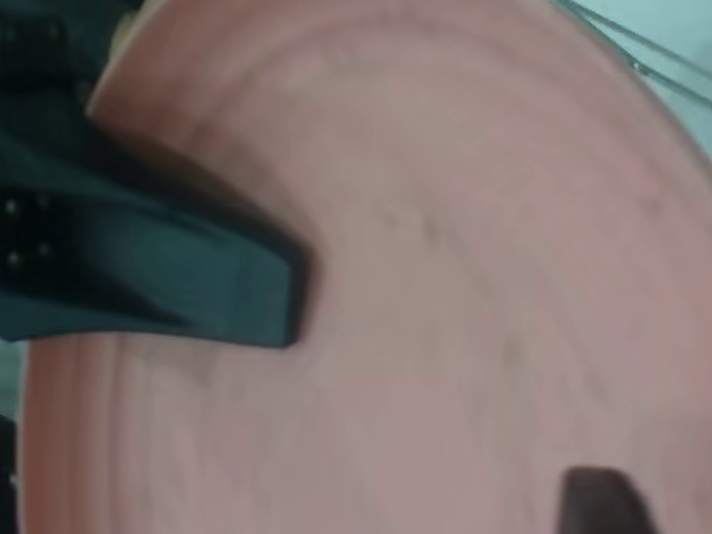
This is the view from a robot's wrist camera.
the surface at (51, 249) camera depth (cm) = 24
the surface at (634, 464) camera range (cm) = 16
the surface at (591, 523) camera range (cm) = 11
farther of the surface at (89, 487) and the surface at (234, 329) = surface at (89, 487)
